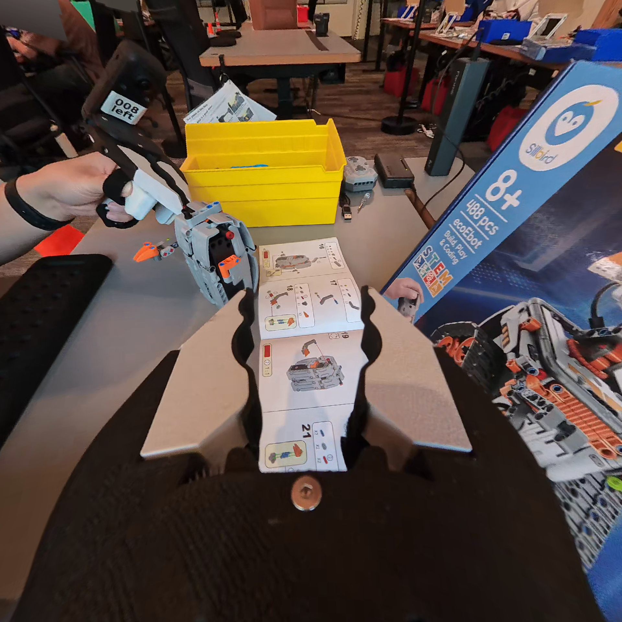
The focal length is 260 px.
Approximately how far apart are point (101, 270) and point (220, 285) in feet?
0.69

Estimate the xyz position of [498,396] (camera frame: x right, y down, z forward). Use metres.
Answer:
(0.119, 0.054, 0.166)

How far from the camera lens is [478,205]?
0.660 feet

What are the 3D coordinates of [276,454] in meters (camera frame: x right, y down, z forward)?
(-0.030, 0.123, 0.224)

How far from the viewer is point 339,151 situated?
0.41 m

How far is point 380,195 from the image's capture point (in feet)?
1.68

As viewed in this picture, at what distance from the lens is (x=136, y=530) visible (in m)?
0.04

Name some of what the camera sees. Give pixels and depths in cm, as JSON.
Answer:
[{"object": "yellow bin", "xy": [266, 175], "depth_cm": 37.2}, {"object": "open instruction booklet", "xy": [303, 336], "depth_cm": 29.7}, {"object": "grey hub", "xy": [360, 171], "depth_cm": 49.9}, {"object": "model", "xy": [215, 256], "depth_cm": 26.7}, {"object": "tall blue kit box", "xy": [504, 269], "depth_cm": 17.5}]

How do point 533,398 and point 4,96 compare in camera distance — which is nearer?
point 533,398

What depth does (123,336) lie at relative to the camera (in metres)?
0.31

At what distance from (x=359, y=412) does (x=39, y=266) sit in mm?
485

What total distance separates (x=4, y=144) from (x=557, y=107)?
8.835ft

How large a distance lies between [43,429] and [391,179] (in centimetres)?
61.3

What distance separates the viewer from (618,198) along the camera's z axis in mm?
130

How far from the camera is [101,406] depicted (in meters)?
0.26

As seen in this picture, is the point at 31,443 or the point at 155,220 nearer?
the point at 31,443

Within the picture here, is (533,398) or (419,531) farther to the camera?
(533,398)

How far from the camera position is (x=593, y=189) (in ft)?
0.46
